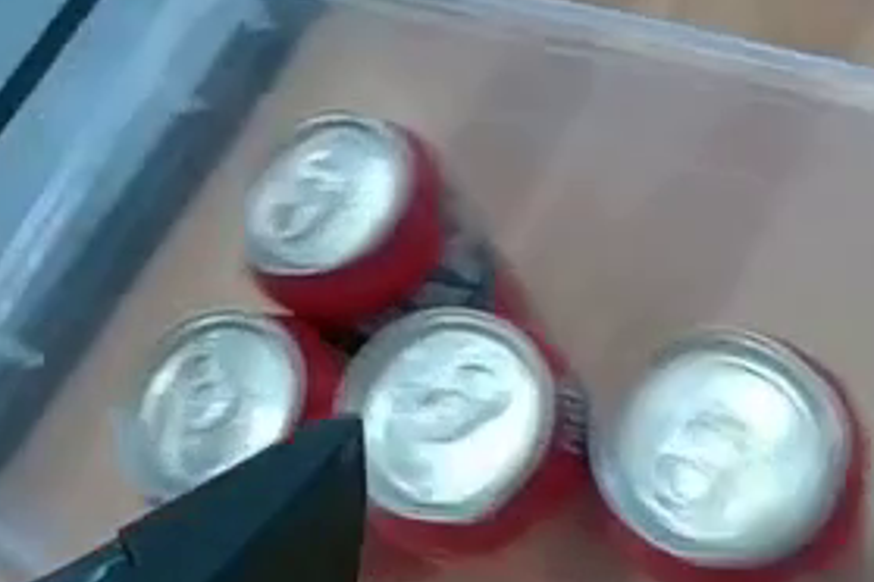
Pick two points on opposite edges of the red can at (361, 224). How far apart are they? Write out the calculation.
Physical size ≈ 6.5 cm
Endpoints: (245, 229), (470, 220)
Size in the image = sqrt((470 - 245)^2 + (229 - 220)^2) = 225 px
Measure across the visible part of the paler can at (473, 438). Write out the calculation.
Physical size ≈ 6.0 cm
Endpoints: (435, 311), (505, 545)
Size in the image = sqrt((505 - 435)^2 + (545 - 311)^2) = 244 px
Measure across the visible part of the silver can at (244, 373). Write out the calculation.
Physical size ≈ 5.7 cm
Endpoints: (122, 442), (311, 337)
Size in the image = sqrt((311 - 122)^2 + (442 - 337)^2) = 216 px
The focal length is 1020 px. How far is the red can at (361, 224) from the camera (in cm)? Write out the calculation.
Distance from the camera = focal length * physical size / size in the image = 1020 * 6.5 / 225 = 29.5 cm
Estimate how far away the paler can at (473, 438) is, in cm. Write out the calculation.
Distance from the camera = focal length * physical size / size in the image = 1020 * 6.0 / 244 = 25.1 cm
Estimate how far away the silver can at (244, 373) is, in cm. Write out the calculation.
Distance from the camera = focal length * physical size / size in the image = 1020 * 5.7 / 216 = 26.9 cm
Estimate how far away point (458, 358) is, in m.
0.253
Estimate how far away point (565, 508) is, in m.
0.246
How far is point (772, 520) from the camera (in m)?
0.215
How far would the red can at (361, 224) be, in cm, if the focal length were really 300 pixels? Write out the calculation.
Distance from the camera = focal length * physical size / size in the image = 300 * 6.5 / 225 = 8.7 cm
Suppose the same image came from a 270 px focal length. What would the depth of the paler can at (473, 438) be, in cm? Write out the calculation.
Distance from the camera = focal length * physical size / size in the image = 270 * 6.0 / 244 = 6.6 cm
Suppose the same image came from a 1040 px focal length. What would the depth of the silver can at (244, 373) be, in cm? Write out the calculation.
Distance from the camera = focal length * physical size / size in the image = 1040 * 5.7 / 216 = 27.4 cm
